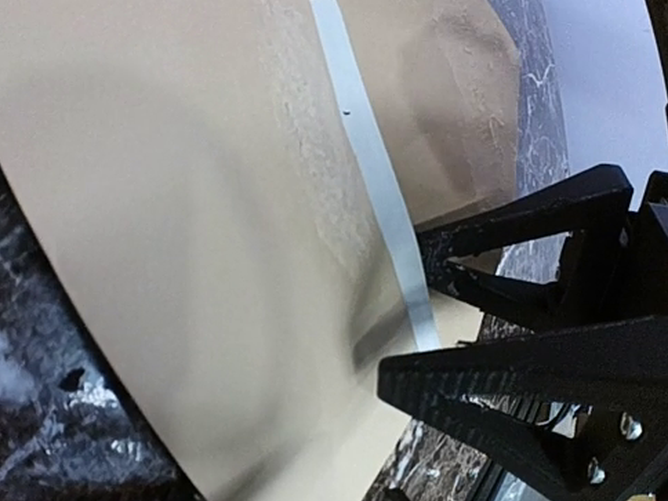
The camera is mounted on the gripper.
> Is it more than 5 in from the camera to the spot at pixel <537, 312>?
yes
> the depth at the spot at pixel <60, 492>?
2.6 in
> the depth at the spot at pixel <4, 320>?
2.4 in
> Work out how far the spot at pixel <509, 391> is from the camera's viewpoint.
3.9 in
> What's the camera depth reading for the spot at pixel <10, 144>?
2.3 in
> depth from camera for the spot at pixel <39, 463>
2.5 in
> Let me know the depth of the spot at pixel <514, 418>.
4.7 in
